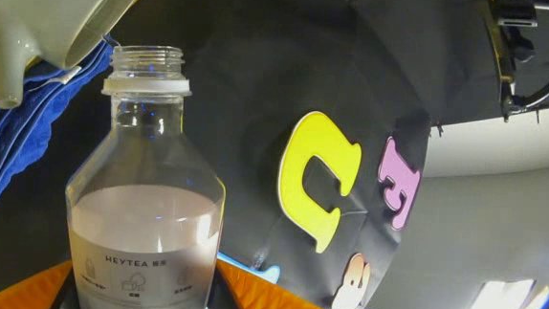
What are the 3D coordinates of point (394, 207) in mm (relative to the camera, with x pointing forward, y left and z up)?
(989, -429, -199)

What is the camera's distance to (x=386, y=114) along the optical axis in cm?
80.5

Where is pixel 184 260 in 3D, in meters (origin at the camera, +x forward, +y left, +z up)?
(0.092, 0.026, -0.040)

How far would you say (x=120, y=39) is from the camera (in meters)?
0.478

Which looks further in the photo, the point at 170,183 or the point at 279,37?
the point at 279,37

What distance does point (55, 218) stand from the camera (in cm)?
36.7

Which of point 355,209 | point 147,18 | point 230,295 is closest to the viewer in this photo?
point 230,295

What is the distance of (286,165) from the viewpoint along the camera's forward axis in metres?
0.677

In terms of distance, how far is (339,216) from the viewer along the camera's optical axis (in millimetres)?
828

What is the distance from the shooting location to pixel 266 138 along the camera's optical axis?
656 mm

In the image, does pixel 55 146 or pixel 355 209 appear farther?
pixel 355 209

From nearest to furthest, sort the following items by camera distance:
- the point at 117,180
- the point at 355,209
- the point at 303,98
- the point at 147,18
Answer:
1. the point at 117,180
2. the point at 147,18
3. the point at 303,98
4. the point at 355,209

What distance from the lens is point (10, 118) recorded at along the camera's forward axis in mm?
148

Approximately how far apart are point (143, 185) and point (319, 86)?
2.105 ft

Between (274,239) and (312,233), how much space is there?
13.0cm

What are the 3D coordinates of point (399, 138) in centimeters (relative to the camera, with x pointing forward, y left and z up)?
(86.2, -38.1, 4.3)

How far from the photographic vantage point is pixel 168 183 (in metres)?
0.093

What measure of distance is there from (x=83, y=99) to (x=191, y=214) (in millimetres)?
448

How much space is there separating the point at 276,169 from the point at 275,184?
35mm

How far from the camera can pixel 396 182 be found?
938 mm

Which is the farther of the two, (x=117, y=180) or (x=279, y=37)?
(x=279, y=37)

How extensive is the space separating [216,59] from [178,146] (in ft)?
1.674

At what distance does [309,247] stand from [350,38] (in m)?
0.564
